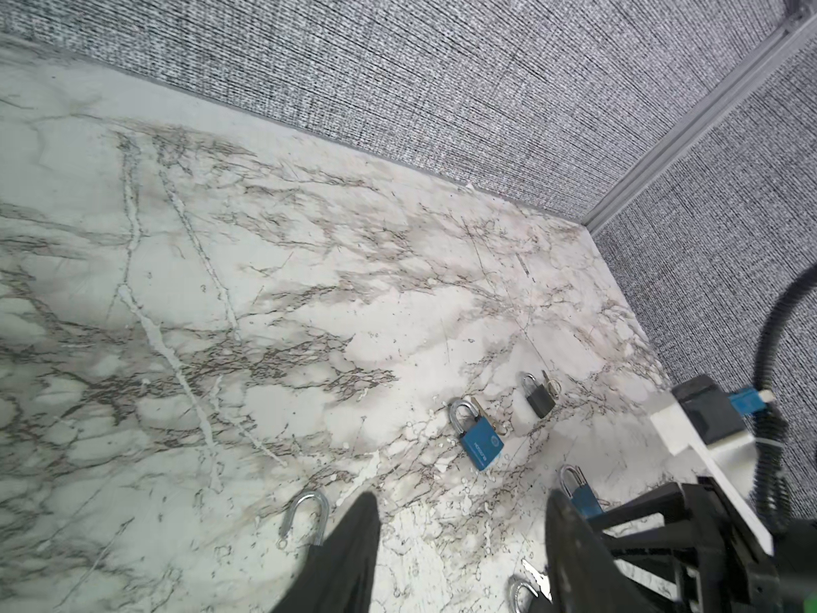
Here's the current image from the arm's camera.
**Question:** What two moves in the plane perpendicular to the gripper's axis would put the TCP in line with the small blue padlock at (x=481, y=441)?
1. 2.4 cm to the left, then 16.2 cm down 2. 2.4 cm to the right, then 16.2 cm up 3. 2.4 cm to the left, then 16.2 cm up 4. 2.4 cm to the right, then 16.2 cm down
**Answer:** 4

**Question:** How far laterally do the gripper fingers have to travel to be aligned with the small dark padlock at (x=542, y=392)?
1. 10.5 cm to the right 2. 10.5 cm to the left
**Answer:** 1

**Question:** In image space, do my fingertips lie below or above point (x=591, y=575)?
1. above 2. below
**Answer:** 1

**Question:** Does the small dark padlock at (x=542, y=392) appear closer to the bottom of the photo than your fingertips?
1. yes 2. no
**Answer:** 2

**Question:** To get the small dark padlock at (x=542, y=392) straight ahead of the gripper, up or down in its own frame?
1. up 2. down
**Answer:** 2

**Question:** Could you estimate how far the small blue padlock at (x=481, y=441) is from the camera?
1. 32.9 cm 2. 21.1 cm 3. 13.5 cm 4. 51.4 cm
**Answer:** 1

